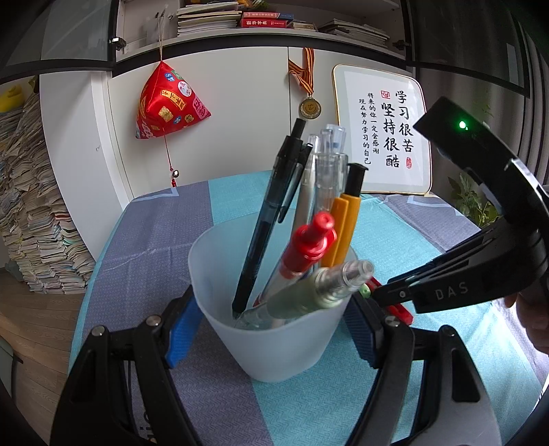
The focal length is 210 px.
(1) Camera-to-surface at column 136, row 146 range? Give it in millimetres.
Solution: 472mm
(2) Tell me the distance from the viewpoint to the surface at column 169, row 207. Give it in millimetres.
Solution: 313mm
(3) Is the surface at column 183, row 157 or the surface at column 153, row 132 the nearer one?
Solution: The surface at column 153, row 132
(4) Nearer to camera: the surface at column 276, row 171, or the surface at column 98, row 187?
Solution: The surface at column 276, row 171
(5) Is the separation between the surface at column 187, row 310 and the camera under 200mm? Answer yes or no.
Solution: Yes
